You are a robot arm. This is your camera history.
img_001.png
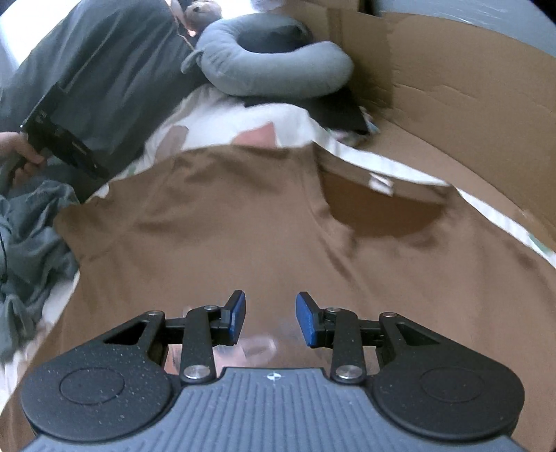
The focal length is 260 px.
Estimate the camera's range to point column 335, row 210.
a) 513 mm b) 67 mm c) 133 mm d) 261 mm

d

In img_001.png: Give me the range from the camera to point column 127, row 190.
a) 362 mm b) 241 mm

a

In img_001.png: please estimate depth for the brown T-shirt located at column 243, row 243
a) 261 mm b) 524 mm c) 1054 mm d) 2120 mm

a

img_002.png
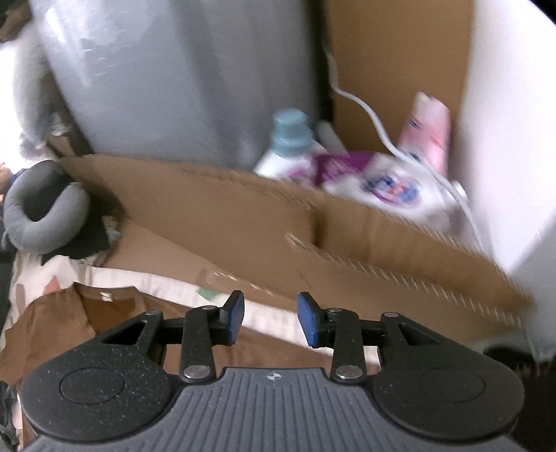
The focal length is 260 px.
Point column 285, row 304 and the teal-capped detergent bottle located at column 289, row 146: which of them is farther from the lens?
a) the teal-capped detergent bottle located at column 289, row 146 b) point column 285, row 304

b

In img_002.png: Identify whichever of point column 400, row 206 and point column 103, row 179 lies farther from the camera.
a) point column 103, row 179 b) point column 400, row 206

a

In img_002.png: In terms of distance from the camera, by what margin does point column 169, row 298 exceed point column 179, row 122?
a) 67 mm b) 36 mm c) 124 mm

c

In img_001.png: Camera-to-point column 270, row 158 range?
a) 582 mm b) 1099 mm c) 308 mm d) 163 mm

c

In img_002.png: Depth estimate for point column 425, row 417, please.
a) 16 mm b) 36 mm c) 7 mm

b

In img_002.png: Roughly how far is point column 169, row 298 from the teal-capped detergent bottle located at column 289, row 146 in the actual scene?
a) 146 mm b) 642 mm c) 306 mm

c

